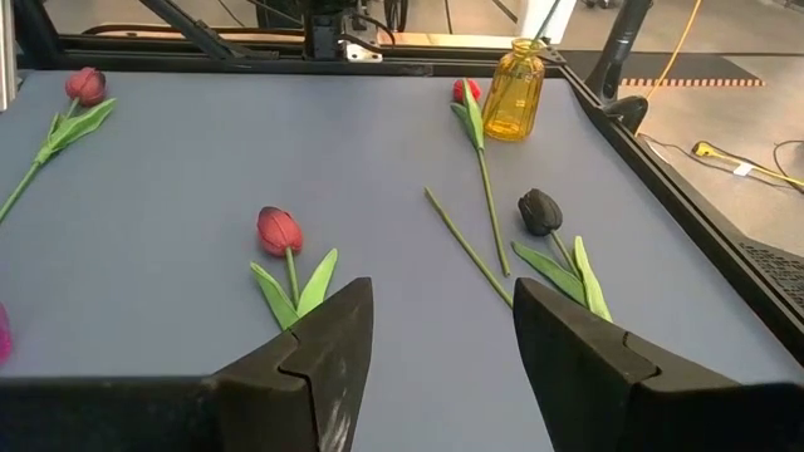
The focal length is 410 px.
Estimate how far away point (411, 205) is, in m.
0.414
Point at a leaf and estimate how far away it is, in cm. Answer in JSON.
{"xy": [550, 270], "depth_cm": 35.8}
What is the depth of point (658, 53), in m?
3.322
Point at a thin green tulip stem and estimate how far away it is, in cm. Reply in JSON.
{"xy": [429, 193], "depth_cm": 42.6}
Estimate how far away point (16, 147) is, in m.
0.420
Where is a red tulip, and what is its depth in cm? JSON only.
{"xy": [278, 227], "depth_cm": 34.0}
